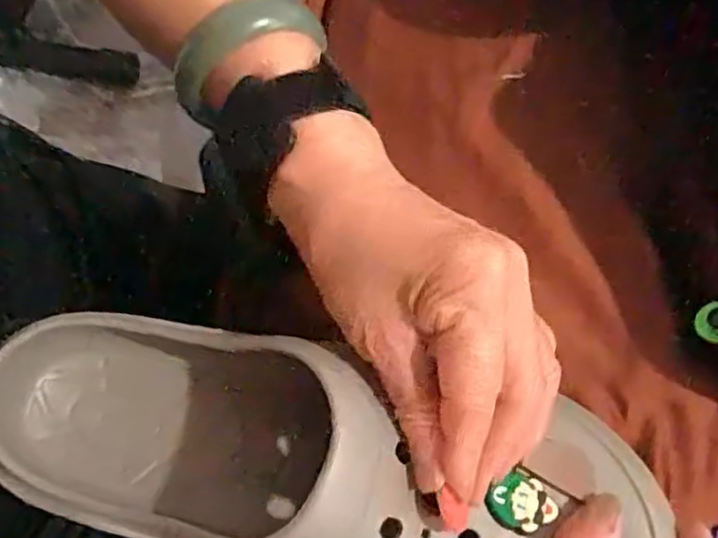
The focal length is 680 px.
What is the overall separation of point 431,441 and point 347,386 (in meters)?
0.035

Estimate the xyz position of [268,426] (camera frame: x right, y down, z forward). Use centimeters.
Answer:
(-4.2, 7.3, 31.1)

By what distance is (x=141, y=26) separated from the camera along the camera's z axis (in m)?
0.299

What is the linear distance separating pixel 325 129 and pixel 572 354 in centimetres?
17.5

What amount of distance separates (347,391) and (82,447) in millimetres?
142

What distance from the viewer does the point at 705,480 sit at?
0.321 metres

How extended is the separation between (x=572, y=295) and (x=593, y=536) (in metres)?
0.144

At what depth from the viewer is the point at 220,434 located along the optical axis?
31.0cm

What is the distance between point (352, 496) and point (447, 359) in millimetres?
57

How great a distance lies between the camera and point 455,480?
238mm

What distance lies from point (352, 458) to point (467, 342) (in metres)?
0.056

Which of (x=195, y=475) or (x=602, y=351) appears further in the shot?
(x=602, y=351)

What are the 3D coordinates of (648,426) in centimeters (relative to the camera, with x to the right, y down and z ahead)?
(14.0, 7.6, 32.7)

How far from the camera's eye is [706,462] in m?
0.324

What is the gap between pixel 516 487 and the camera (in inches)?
10.25

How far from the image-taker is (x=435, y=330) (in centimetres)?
23.0

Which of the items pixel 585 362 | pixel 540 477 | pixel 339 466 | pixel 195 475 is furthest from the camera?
pixel 585 362

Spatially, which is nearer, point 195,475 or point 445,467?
point 445,467

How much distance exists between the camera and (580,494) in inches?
10.38

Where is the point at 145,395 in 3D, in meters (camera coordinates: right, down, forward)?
(-0.100, 0.060, 0.314)

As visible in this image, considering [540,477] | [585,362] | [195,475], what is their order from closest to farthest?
[540,477], [195,475], [585,362]

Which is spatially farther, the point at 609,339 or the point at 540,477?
the point at 609,339

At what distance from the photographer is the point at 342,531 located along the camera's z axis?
22.7 centimetres
